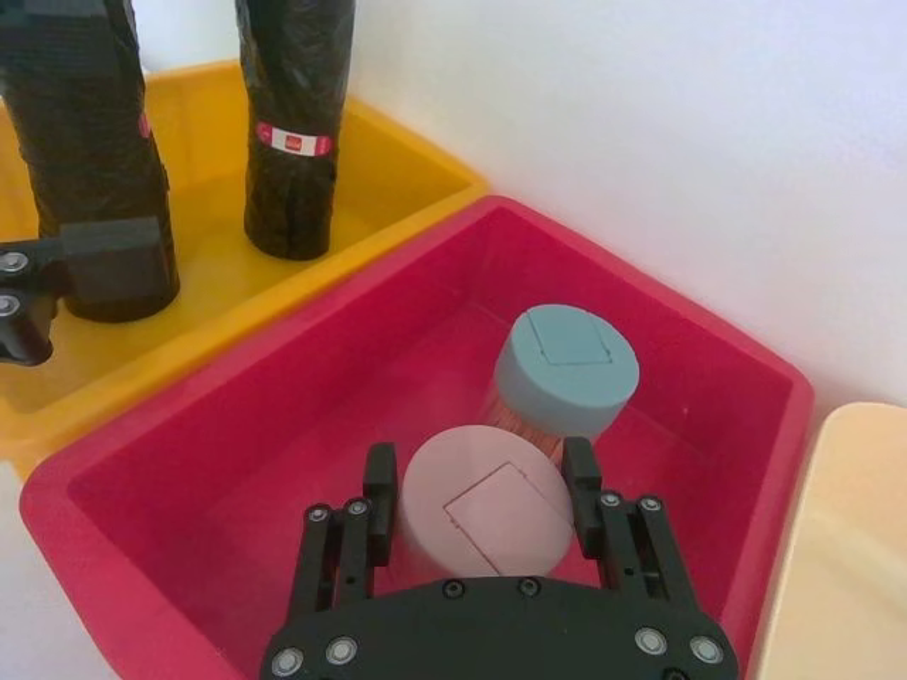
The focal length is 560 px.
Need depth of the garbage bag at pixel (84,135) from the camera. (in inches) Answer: approx. 7.5 inches
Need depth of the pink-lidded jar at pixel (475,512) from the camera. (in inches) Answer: approx. 5.3 inches
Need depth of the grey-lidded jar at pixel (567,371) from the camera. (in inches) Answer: approx. 7.3 inches
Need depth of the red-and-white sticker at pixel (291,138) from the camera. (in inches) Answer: approx. 10.0 inches
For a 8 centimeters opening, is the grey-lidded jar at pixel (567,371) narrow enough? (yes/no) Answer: yes
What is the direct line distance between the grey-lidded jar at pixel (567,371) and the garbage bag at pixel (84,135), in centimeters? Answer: approx. 18.4 centimeters
